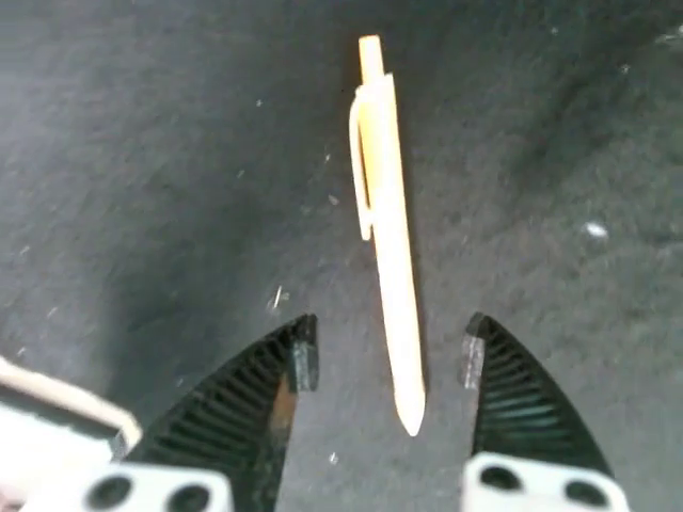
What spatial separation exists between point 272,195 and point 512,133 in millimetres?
84

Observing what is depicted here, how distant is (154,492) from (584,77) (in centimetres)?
16.3

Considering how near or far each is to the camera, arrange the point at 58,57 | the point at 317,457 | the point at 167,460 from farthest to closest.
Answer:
the point at 317,457 > the point at 58,57 > the point at 167,460

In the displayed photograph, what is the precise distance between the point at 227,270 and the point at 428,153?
0.09m

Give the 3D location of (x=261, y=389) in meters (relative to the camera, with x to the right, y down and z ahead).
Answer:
(-0.016, 0.030, 0.103)

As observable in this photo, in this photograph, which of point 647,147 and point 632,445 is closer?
point 647,147

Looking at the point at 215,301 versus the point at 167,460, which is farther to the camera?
the point at 215,301

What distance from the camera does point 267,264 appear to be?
181 millimetres

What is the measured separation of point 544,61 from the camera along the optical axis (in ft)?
0.50

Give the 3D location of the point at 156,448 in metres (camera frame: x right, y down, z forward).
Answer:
(-0.032, 0.035, 0.086)

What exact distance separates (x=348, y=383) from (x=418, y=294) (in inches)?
1.99

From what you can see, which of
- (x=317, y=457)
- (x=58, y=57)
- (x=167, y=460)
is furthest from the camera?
(x=317, y=457)

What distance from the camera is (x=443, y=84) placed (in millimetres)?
156

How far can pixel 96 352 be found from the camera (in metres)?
0.20

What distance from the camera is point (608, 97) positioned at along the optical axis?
0.520ft

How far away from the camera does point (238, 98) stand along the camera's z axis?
6.23 inches

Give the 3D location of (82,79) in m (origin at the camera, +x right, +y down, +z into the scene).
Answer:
(-0.081, -0.054, 0.154)

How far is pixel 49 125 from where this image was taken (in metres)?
0.16

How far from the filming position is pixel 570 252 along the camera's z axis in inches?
7.10

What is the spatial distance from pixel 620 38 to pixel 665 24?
0.046ft

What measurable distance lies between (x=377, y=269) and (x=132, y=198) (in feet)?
0.30

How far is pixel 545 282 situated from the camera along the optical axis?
0.18 metres

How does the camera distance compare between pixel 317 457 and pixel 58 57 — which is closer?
pixel 58 57
